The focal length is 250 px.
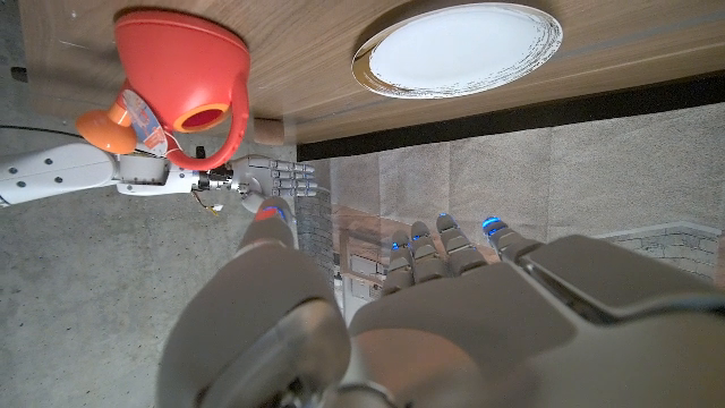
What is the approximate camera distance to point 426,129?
0.724 meters

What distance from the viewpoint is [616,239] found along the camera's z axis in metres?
0.480

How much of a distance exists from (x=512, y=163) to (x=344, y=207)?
54.0 centimetres

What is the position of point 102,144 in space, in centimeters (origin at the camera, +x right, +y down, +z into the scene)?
(-32.1, -8.1, 30.9)

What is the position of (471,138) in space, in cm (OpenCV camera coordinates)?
(26.9, -17.8, 62.4)

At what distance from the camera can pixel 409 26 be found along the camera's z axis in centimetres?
27.7

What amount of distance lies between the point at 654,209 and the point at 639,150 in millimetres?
100

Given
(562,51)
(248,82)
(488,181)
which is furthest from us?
(488,181)

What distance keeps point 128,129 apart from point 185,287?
0.737m

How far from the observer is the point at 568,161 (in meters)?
0.514

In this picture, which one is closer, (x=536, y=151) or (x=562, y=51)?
(x=562, y=51)

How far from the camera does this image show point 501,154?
58.7 centimetres

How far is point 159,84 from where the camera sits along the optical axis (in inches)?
10.58

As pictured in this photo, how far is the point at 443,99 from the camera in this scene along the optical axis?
530mm

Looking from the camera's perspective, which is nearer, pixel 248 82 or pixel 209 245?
pixel 248 82

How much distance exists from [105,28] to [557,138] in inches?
28.95

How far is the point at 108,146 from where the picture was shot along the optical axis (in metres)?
0.313

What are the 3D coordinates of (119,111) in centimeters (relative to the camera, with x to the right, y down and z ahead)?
(-30.3, -12.0, 31.2)

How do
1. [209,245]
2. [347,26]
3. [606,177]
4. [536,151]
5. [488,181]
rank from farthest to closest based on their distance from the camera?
1. [209,245]
2. [488,181]
3. [536,151]
4. [606,177]
5. [347,26]

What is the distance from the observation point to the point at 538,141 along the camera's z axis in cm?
54.1

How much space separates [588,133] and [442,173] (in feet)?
0.978

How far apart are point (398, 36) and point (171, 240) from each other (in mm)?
929

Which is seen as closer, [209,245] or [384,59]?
[384,59]
